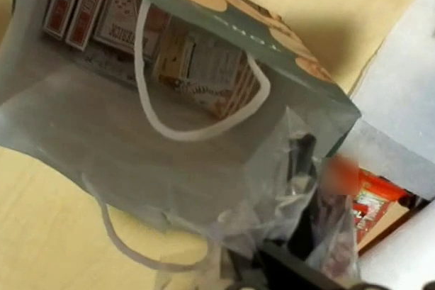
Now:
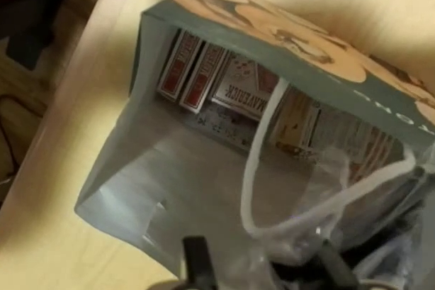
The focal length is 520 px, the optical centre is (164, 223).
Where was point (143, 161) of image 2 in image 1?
[35, 91]
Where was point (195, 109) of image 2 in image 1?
[81, 46]
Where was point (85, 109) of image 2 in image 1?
out of view
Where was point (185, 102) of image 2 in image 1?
[70, 40]
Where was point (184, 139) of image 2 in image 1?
[73, 74]
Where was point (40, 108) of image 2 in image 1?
out of view
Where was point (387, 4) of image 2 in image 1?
out of view
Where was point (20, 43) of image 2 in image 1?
out of view
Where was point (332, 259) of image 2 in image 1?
on the gripper
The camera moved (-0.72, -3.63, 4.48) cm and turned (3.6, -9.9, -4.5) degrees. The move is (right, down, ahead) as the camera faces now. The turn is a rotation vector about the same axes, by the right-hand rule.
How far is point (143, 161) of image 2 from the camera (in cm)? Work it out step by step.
Match in image 1: (35, 91)
Lens distortion: small
Corrected for the turn = (35, 91) rotated by (-3.6, 9.9, 4.5) degrees = (137, 122)
Disparity in y = 122 - 161 = -39 px
Pixels from centre = 122 - 223 = -101 px
Depth = (focal length × move down - pixels from centre × move ahead) / disparity = (520 × (-3.63) - (-101) × 4.48) / (-39) = (-1887.6 - (-452.48)) / (-39) = -1435.12 / (-39) = 36.8 cm
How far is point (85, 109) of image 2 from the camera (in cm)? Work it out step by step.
Match in image 1: out of view, so can't triangulate
Estimated depth ≈ 54.4 cm
